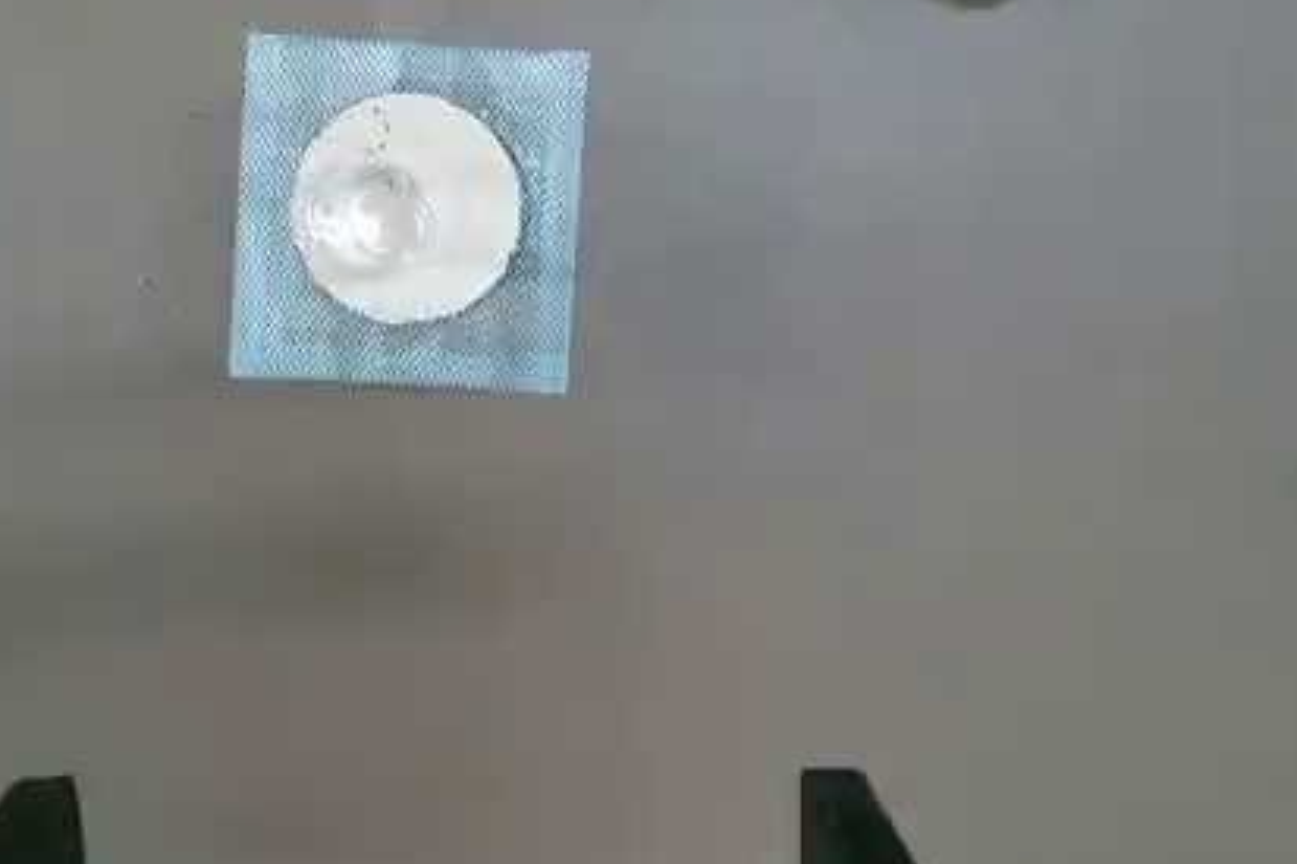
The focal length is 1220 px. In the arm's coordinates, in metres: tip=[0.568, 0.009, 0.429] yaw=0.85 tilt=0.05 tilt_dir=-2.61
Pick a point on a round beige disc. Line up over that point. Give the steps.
Round beige disc: at (406, 193)
Spot straight below the gripper: (544, 378)
Gap right in the image ≈ -0.045 m
Gap up in the image ≈ 0.083 m
Image right, in the arm's axes = (cos(yaw), sin(yaw)) = (cos(0.85), sin(0.85)) = (0.660, 0.751)
Image up, in the arm's axes = (-sin(yaw), cos(yaw)) = (-0.751, 0.660)
Move = gap right × image right + gap up × image up = -0.045 × (0.660, 0.751) + 0.083 × (-0.751, 0.660) = (-0.092, 0.021) m
Goal = tip + move = (0.568, 0.009) + (-0.092, 0.021) = (0.476, 0.030) m
Length of the move = √((-0.092)² + 0.021²) = 0.094 m
Lined up to begin with (within 0.02 m)? 0.094 ≥ 0.02, so no
